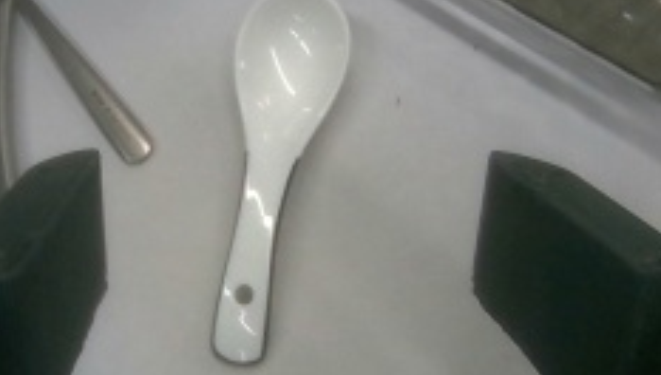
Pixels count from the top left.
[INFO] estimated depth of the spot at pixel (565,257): 0.085 m
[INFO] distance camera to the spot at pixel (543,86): 0.232 m
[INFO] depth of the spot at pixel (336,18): 0.225 m
